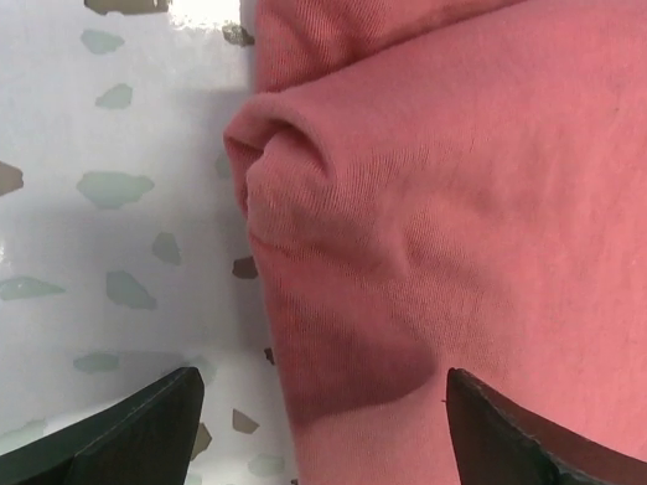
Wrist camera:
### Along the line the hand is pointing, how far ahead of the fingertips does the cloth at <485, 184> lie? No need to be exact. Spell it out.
Two centimetres.

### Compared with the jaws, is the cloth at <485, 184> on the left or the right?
Right.

